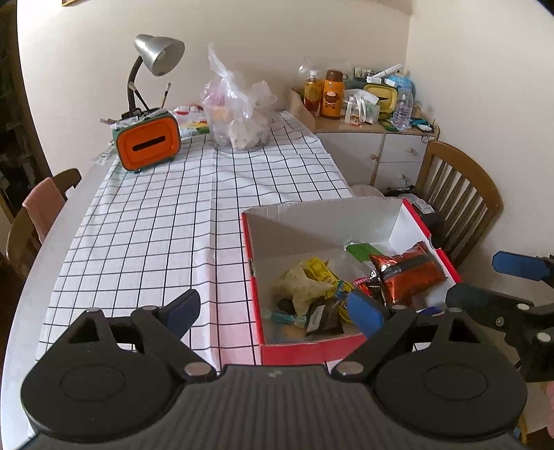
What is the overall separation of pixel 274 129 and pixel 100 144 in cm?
82.1

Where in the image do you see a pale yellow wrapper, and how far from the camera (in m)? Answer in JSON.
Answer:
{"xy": [301, 282], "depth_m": 0.361}

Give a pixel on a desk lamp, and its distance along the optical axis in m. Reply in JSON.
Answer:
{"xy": [156, 59], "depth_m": 0.590}

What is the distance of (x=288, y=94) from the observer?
1007 millimetres

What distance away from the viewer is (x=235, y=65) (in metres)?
0.91

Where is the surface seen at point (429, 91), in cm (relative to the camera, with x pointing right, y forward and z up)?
(70.9, 90.2, 63.4)

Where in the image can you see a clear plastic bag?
(239, 114)

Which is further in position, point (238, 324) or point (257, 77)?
point (257, 77)

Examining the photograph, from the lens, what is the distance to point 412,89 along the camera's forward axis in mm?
998

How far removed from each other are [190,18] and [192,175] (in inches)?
27.65

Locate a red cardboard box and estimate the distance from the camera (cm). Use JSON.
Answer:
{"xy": [308, 351], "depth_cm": 25.3}

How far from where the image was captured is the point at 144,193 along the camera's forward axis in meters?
0.60

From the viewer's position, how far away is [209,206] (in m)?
0.56

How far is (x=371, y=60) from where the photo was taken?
96.8 centimetres

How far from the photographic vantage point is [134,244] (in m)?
0.48

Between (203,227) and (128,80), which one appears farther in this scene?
(128,80)

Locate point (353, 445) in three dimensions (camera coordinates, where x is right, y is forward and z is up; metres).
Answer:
(0.015, 0.034, -0.041)

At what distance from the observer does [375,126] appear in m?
0.90

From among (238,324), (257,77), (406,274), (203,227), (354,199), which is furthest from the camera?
(257,77)

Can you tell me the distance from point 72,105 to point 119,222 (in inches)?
32.65

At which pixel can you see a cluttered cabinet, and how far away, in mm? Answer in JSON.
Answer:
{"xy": [374, 152], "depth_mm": 938}

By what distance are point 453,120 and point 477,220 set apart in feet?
1.40

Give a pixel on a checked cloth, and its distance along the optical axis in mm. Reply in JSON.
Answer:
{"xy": [173, 222], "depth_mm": 526}
